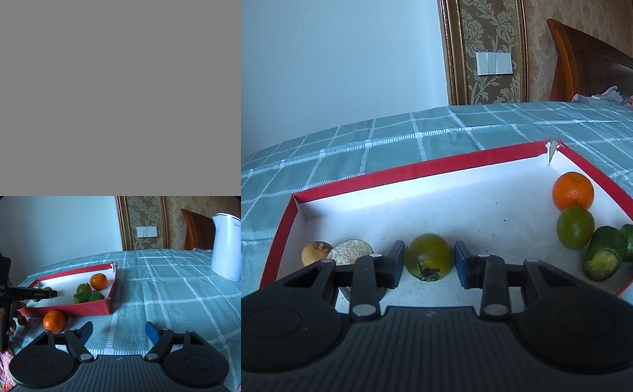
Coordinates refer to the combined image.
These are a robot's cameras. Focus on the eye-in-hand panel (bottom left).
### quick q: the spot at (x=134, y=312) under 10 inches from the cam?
Yes.

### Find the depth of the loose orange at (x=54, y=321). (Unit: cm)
Around 16.4 centimeters.

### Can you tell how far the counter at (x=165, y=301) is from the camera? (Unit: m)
Around 0.213 meters.

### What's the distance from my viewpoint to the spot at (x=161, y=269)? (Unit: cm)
Around 34.3 centimeters.

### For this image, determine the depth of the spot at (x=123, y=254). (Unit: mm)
Around 560 millimeters.

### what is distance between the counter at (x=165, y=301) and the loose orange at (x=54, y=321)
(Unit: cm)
Around 21.1 centimeters.

